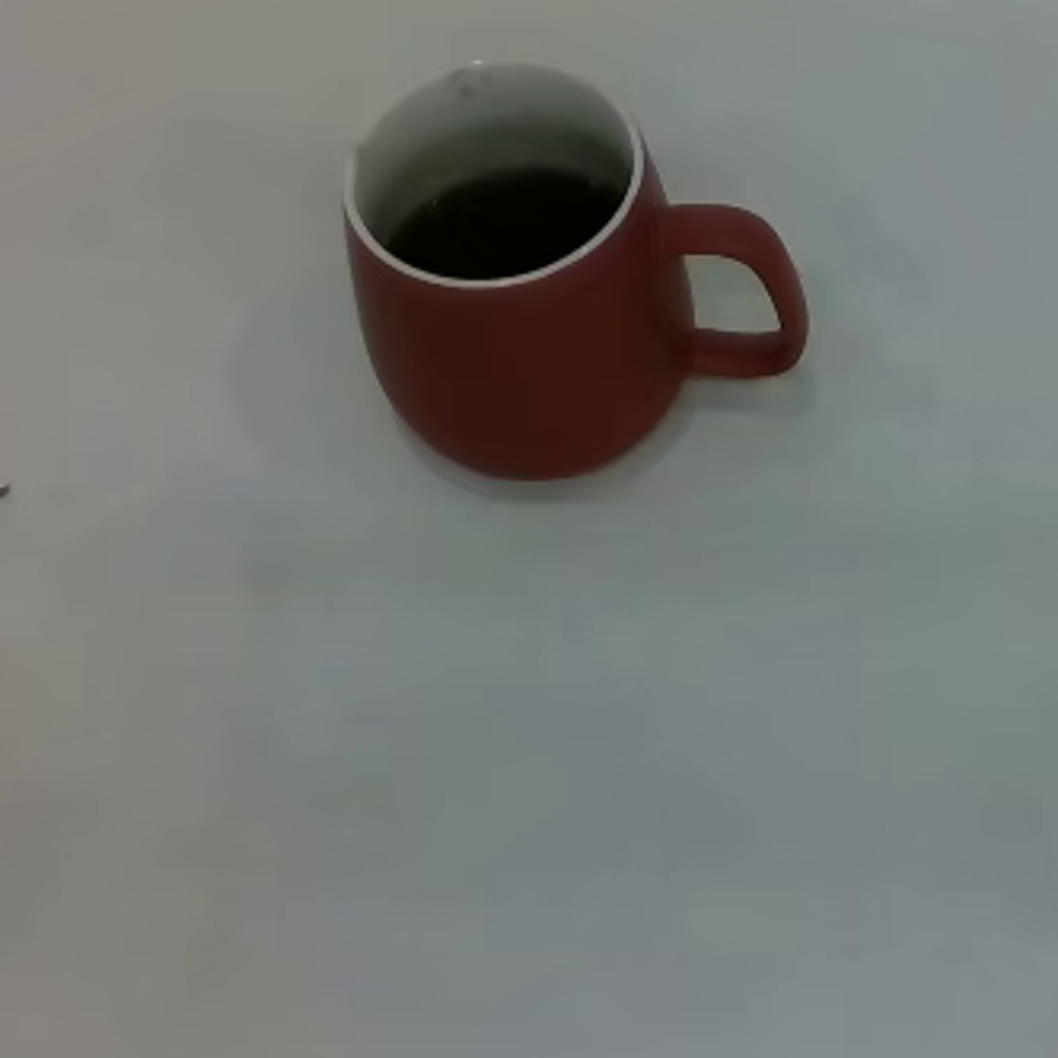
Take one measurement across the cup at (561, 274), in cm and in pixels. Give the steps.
Real span ≈ 11.5 cm
Edge pixels: (456, 71), (645, 436)
Span in the image = √((645 − 456)² + (436 − 71)²) = 411 px
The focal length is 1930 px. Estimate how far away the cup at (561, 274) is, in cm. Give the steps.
Distance = focal length × real span ÷ span in the image = 1930 × 11.5 ÷ 411 = 54.0 cm
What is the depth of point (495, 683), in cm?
54.4
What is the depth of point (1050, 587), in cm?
55.6
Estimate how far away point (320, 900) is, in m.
0.51
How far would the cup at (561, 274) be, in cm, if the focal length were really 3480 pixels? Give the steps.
Distance = focal length × real span ÷ span in the image = 3480 × 11.5 ÷ 411 = 97.4 cm
